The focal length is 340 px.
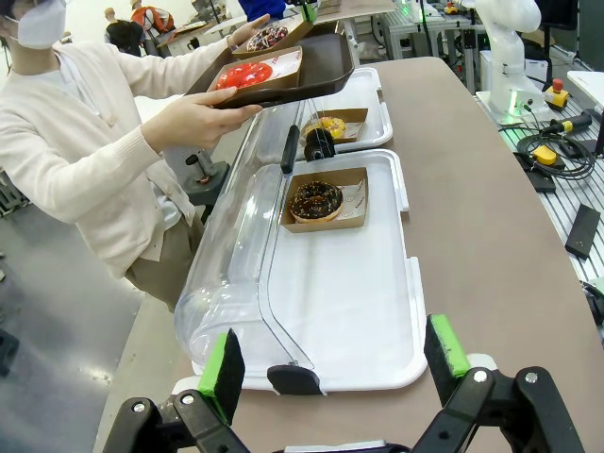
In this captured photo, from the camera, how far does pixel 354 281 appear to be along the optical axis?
479mm

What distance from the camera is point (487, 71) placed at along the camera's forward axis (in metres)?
1.865

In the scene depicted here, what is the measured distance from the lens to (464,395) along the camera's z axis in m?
0.084

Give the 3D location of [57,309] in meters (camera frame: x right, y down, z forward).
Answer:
(-1.734, 0.552, 1.960)

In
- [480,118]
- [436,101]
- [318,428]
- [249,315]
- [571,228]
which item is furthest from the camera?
[436,101]

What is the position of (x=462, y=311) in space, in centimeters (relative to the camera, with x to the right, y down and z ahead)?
(21.1, 10.5, 40.5)

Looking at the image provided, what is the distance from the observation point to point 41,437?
127.3 centimetres

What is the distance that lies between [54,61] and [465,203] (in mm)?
814

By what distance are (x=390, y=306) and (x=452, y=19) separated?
2331mm

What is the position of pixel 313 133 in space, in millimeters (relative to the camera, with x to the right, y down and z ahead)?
(26, -195, 664)

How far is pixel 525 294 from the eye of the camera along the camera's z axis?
39.0 centimetres

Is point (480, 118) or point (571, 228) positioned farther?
point (480, 118)

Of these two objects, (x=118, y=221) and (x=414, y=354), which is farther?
(x=118, y=221)

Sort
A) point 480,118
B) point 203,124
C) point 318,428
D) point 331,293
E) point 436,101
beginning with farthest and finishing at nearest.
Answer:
point 436,101 > point 480,118 > point 331,293 > point 203,124 > point 318,428

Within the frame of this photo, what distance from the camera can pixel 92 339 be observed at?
1700 millimetres

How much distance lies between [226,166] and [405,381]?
163.5cm

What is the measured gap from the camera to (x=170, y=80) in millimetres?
716

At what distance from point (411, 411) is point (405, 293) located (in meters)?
0.159

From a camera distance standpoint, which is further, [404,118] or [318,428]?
[404,118]

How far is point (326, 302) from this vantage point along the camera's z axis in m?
0.467

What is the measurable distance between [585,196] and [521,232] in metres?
0.396

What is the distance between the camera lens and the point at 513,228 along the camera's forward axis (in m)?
0.467

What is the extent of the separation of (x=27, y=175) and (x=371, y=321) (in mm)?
576
